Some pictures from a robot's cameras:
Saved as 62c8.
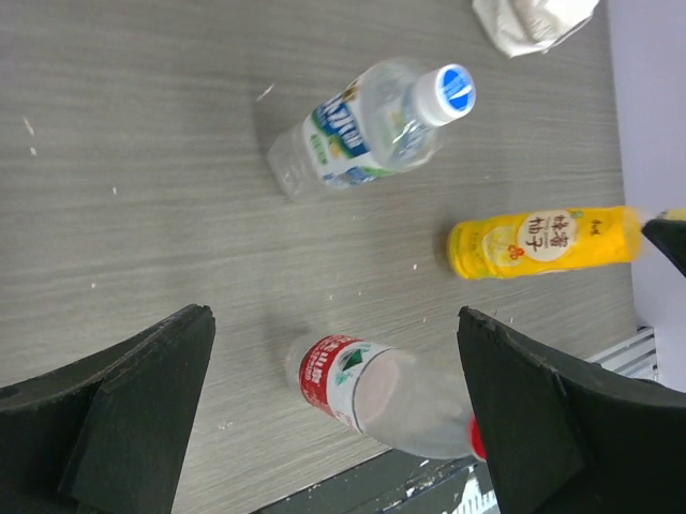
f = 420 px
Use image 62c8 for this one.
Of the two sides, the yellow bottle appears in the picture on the right.
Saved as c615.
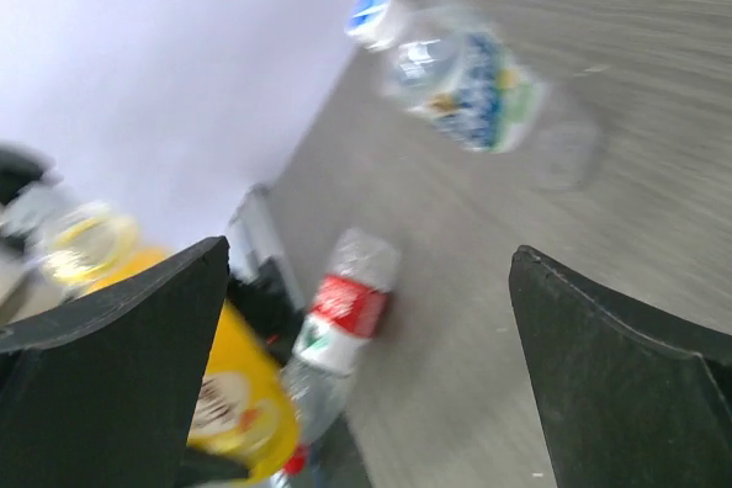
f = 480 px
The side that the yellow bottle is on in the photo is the left.
